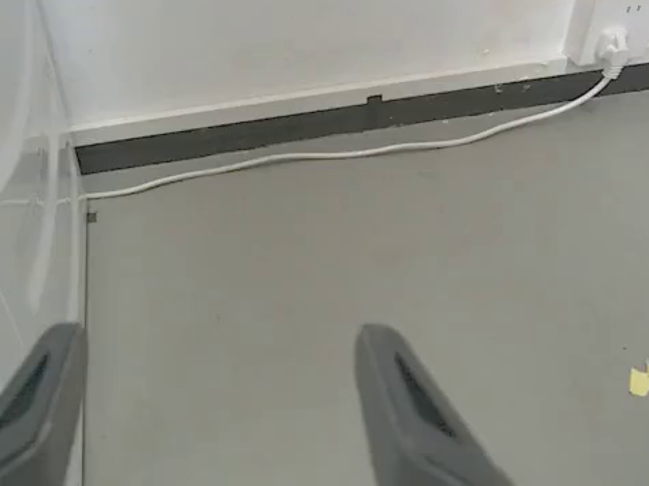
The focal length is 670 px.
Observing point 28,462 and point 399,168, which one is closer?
point 28,462

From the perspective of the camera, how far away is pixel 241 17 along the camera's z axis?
80.5 centimetres

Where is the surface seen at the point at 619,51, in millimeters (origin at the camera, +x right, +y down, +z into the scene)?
(356, -233, 914)

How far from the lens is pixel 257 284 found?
0.719m

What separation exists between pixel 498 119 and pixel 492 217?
0.650ft

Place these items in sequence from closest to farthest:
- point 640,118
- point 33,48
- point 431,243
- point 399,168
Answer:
point 33,48 → point 431,243 → point 399,168 → point 640,118

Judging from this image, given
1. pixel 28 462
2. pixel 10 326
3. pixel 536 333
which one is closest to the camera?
pixel 28 462

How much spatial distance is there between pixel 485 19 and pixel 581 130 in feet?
0.634

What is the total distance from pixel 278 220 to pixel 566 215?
0.323 metres

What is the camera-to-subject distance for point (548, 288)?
725mm

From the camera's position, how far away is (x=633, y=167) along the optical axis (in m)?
0.883

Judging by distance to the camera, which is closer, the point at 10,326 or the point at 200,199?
the point at 10,326

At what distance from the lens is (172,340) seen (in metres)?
0.657

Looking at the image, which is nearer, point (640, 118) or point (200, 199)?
point (200, 199)

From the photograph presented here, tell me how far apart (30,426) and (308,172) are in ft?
2.644

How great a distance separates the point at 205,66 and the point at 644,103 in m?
0.593

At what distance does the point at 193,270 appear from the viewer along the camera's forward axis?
73.4cm

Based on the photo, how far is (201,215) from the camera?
0.811 meters

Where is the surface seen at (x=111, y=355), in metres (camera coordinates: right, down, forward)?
(-0.211, 0.111, 0.637)

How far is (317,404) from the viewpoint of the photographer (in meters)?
0.605

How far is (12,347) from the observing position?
1.238 feet

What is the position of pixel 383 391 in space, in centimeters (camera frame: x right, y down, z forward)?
(0.8, 2.1, 9.7)

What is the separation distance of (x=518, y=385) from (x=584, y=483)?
102 millimetres
